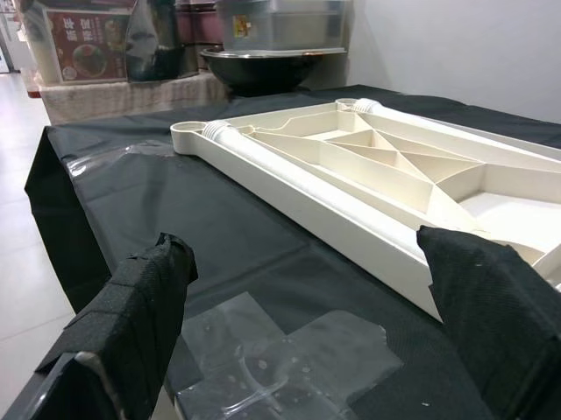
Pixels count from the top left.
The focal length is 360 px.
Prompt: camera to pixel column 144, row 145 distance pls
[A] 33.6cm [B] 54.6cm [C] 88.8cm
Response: [B] 54.6cm

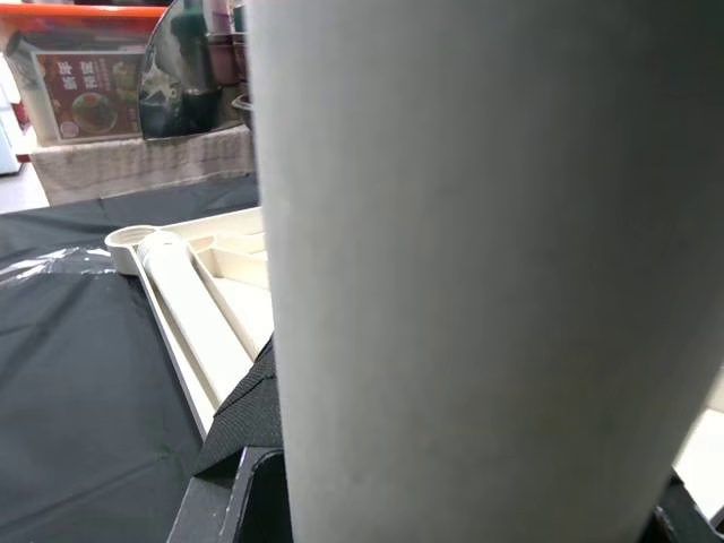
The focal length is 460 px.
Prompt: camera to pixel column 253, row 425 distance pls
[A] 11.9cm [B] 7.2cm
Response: [B] 7.2cm

